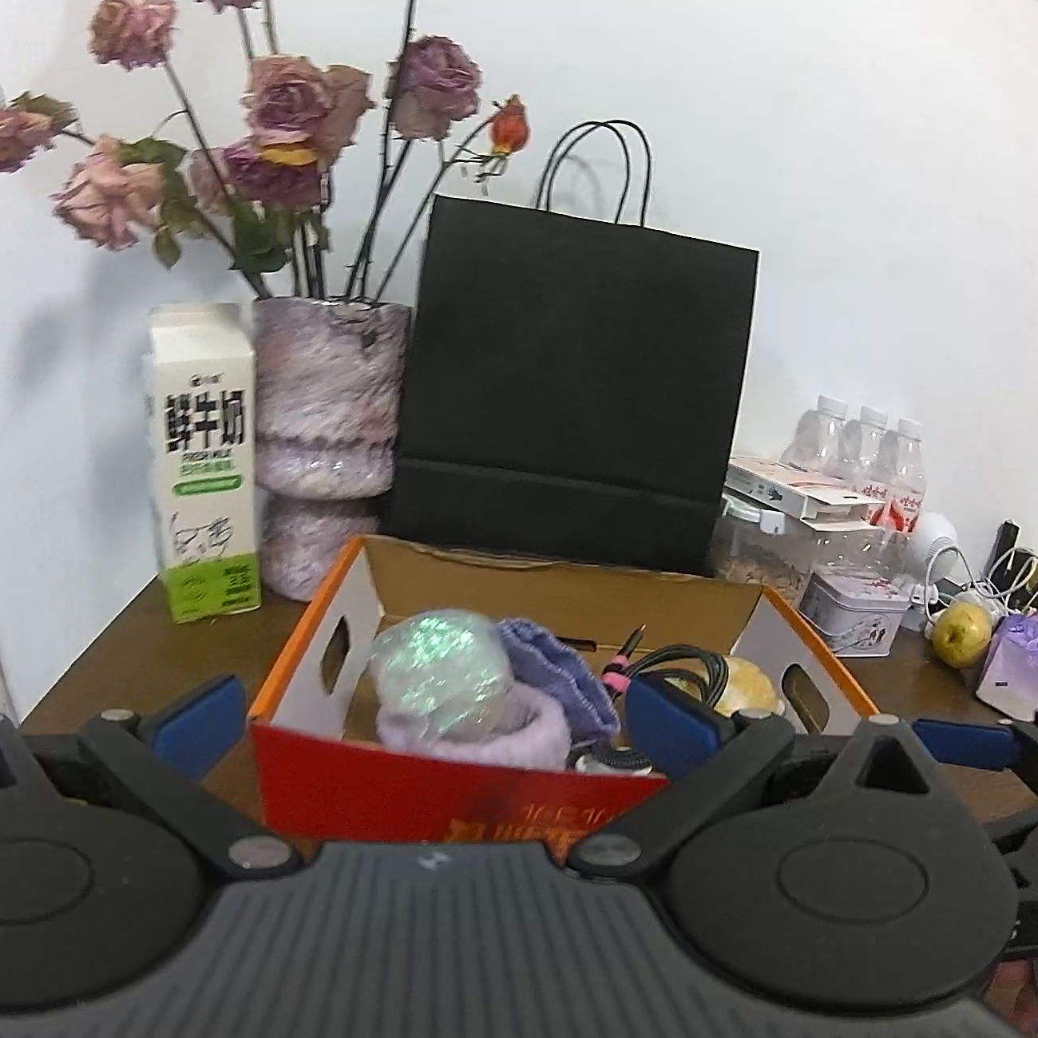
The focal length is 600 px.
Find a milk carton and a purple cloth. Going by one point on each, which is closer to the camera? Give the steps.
Milk carton: at (202, 354), depth ≈ 37.0 cm
Purple cloth: at (544, 661), depth ≈ 27.9 cm
Compare the depths: 27.9 < 37.0
Closer: purple cloth
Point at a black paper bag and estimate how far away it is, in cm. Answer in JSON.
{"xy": [575, 366], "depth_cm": 41.1}
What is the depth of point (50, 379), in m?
0.528
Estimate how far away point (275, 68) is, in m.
0.250
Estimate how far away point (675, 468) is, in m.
0.422
